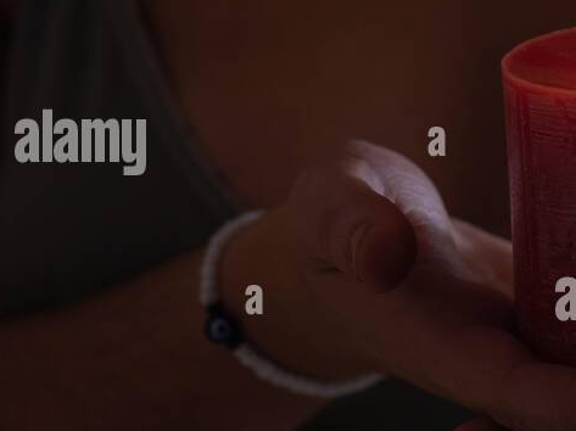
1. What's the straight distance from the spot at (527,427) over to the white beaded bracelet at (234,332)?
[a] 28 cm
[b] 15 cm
[b]
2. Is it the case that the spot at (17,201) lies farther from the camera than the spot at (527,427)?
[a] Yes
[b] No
[a]
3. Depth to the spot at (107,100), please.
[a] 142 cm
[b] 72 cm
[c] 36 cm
[b]
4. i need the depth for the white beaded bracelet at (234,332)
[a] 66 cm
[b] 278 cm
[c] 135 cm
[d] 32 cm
[a]
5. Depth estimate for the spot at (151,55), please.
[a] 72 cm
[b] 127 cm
[a]
